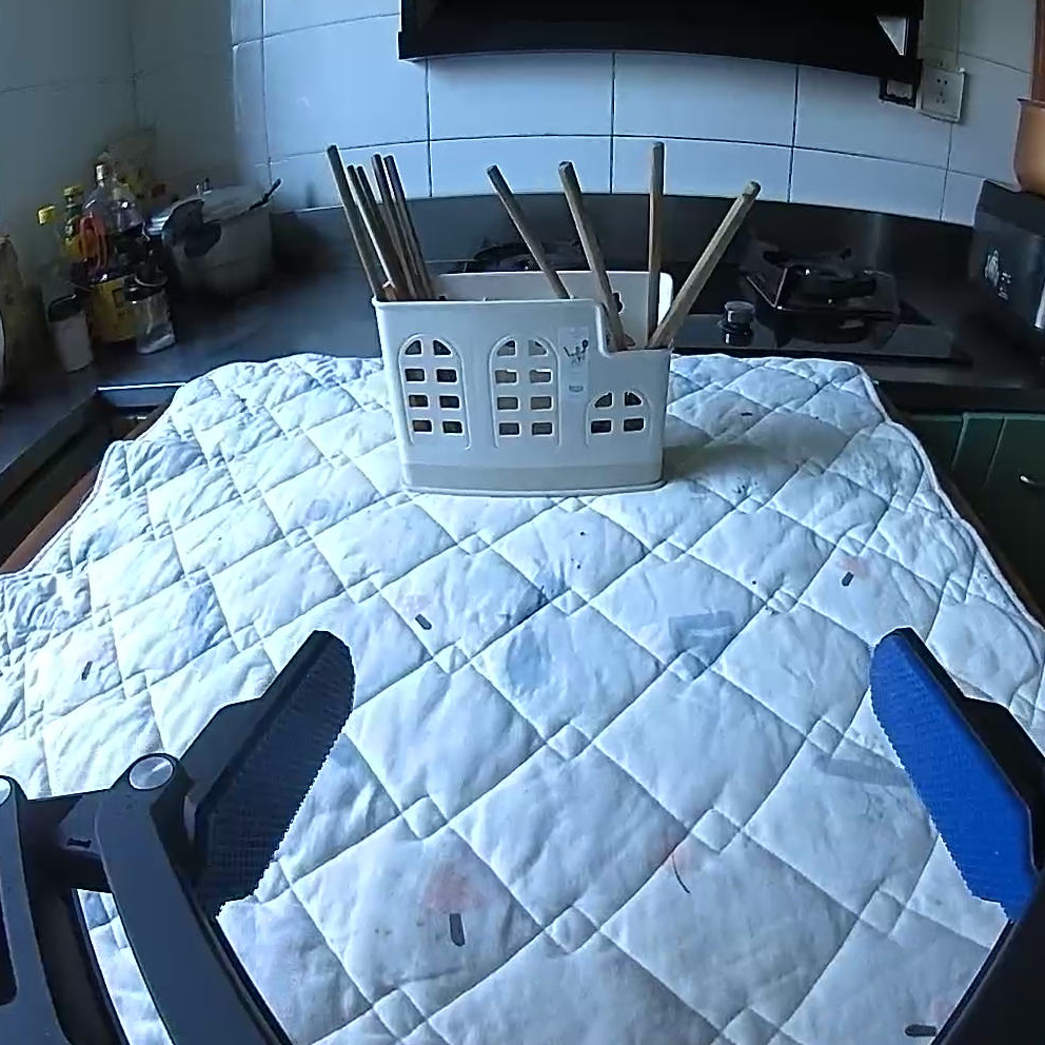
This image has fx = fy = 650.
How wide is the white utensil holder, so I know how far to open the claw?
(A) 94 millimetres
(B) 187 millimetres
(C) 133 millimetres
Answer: B
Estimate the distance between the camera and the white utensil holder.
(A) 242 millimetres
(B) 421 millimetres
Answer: B
